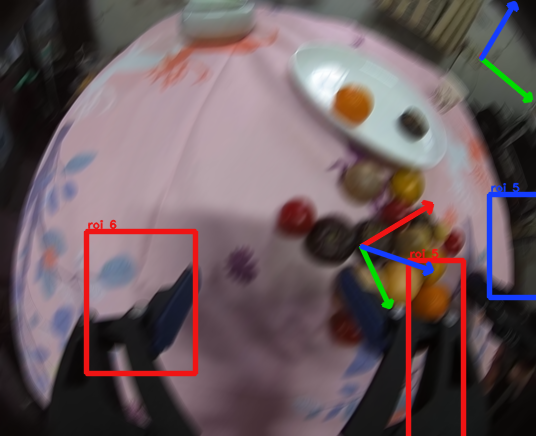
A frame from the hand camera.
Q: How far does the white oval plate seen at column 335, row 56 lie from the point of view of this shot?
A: 25.7 cm
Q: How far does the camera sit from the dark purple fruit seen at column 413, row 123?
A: 21.6 cm
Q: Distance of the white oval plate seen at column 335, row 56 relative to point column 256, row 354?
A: 41.0 cm
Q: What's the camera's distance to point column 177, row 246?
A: 15.2 cm
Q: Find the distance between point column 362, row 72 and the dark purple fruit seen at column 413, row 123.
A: 13.3 cm
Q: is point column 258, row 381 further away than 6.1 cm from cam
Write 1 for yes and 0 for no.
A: 1
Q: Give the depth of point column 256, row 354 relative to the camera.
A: 13.5 cm
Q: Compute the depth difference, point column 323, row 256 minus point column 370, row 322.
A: 8.4 cm
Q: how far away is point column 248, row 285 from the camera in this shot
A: 15.2 cm
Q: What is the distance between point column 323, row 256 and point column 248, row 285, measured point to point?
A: 6.2 cm
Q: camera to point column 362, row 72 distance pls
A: 26.7 cm
